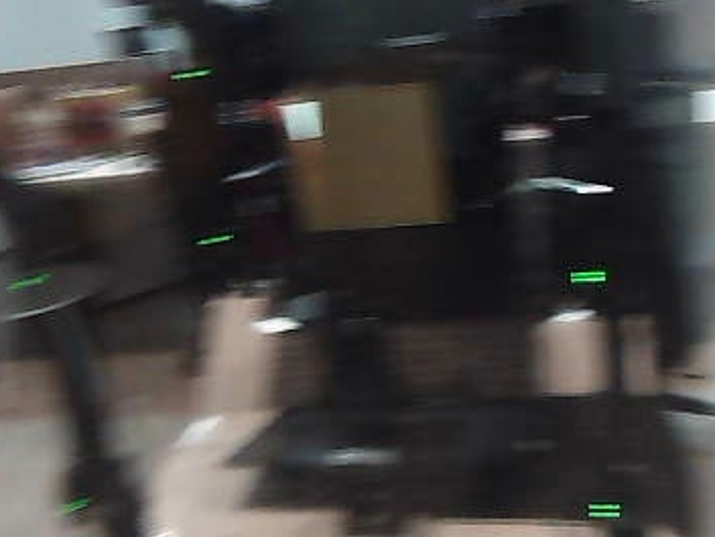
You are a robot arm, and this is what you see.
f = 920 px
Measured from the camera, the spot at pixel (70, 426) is 110.8 cm away.
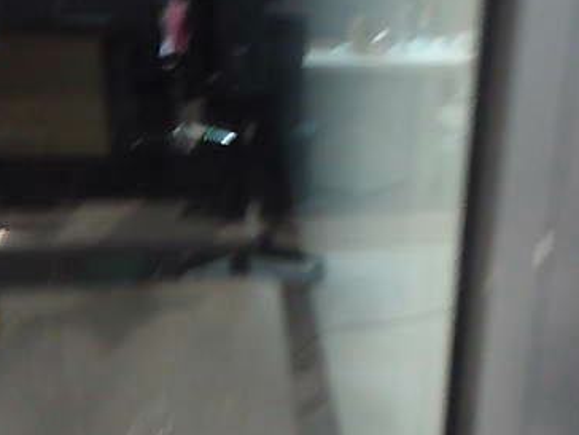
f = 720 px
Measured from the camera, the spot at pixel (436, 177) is 49.9 cm away.
